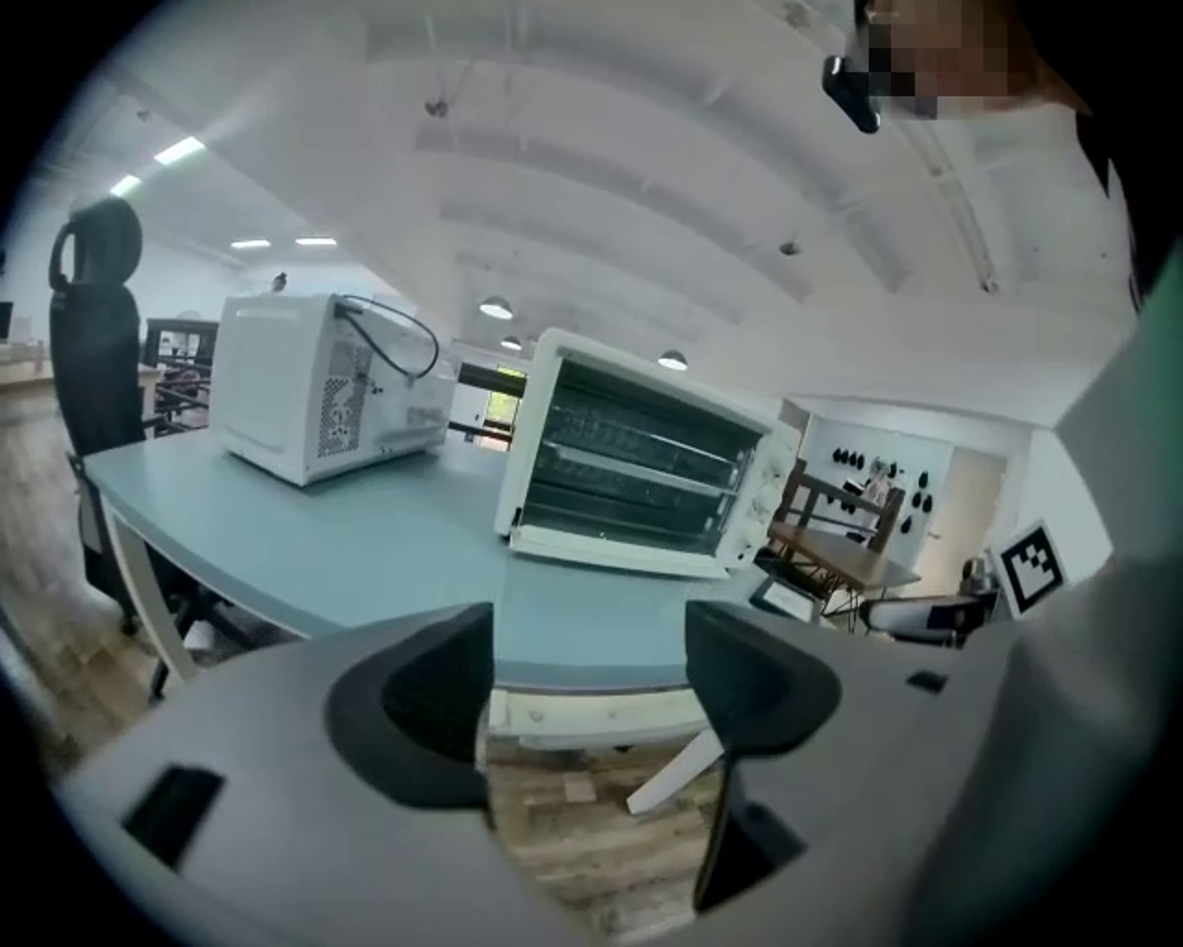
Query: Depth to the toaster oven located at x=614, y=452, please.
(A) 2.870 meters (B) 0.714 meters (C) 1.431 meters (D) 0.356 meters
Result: D
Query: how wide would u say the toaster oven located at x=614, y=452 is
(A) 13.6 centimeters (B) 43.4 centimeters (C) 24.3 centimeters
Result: C
